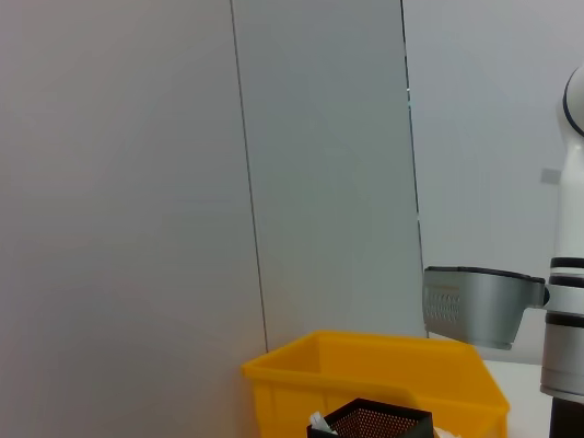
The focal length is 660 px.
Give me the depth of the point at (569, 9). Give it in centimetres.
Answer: 89.1
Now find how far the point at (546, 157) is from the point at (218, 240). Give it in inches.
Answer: 20.4
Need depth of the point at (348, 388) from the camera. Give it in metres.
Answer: 0.588
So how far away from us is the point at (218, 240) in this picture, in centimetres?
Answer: 64.6
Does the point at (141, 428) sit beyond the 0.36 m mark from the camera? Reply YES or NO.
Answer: YES
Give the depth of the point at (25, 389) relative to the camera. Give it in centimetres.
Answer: 47.5
